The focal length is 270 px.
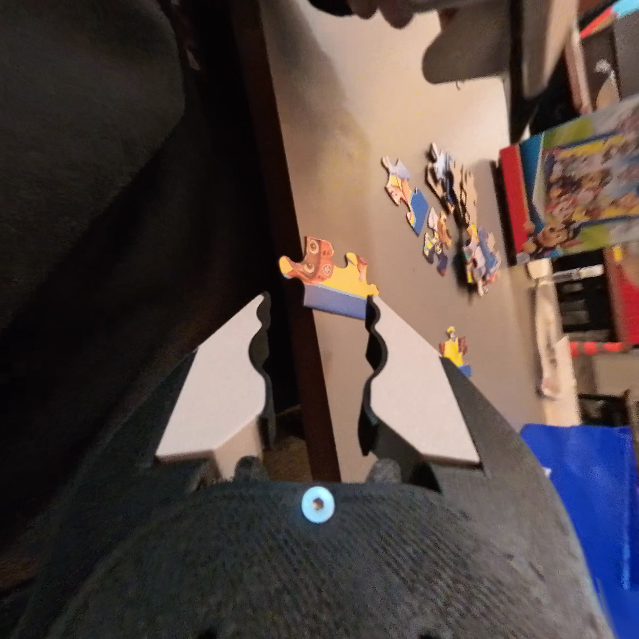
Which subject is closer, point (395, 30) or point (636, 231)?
point (395, 30)

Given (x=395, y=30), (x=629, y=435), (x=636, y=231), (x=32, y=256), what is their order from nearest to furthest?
(x=32, y=256) < (x=395, y=30) < (x=629, y=435) < (x=636, y=231)

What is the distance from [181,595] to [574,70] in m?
2.19

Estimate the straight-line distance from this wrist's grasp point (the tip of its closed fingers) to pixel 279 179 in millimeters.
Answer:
79

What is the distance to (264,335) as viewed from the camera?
0.11 m

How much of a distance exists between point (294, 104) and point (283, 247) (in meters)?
0.09

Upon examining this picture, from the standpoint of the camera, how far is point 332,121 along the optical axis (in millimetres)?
195

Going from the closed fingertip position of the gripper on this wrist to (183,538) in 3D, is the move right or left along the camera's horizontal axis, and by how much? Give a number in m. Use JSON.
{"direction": "left", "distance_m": 0.023}

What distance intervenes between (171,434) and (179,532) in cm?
2.5

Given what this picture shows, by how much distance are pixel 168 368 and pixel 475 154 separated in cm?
46.8

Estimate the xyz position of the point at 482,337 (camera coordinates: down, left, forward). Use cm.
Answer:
(2.2, -20.1, 33.1)

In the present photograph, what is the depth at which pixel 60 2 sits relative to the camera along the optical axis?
0.268ft

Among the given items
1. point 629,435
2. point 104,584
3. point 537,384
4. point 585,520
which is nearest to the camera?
point 104,584

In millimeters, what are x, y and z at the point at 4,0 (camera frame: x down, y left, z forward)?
(-90, 89, 76)

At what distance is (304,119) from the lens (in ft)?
0.58

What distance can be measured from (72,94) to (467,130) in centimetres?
44.9

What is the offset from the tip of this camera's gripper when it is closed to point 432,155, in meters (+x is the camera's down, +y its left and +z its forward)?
(-0.161, -0.121, 0.134)

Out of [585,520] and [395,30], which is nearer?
[585,520]

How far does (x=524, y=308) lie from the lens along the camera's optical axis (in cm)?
46.1

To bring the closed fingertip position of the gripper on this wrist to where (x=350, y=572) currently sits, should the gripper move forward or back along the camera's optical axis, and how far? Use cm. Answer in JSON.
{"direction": "back", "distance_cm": 11.1}

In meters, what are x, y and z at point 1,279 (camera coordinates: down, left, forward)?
(-0.011, 0.084, 0.070)

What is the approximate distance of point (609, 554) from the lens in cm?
19.0

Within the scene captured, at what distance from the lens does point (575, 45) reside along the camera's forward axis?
4.364ft

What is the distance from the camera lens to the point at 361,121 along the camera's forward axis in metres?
0.22

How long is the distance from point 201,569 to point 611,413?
4779 millimetres

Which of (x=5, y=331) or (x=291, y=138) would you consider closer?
(x=5, y=331)

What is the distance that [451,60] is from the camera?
6.28 inches
